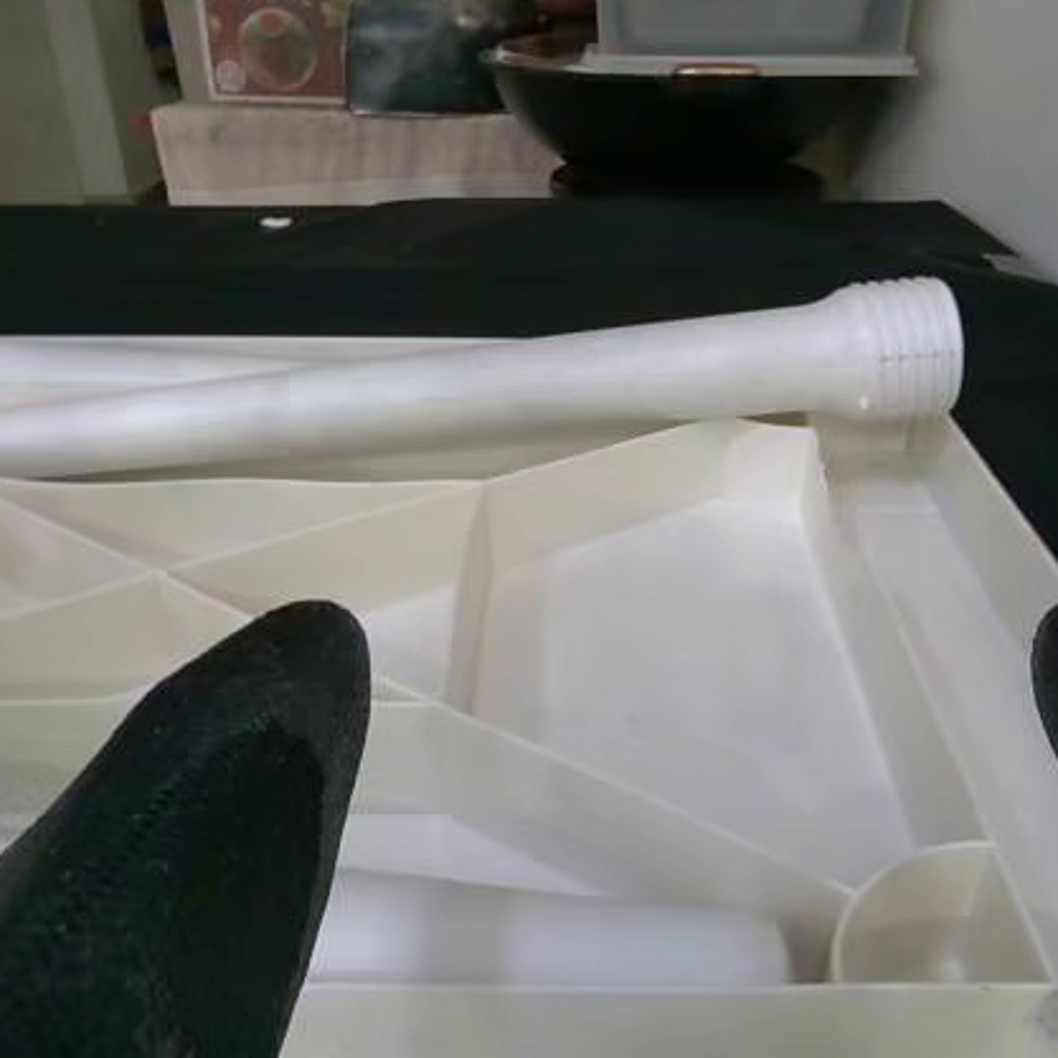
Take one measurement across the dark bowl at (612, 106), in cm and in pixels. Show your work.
Physical size ≈ 27.6 cm
Endpoints: (501, 89), (814, 138)
Size in the image = √((814 − 501)² + (138 − 89)²) = 317 px
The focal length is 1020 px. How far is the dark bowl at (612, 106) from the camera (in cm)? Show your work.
Distance = focal length × physical size / size in the image = 1020 × 27.6 / 317 = 88.8 cm
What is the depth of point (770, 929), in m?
0.170
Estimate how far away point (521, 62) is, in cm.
86.0
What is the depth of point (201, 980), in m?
0.066
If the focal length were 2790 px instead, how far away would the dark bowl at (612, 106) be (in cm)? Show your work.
Distance = focal length × physical size / size in the image = 2790 × 27.6 / 317 = 242.9 cm
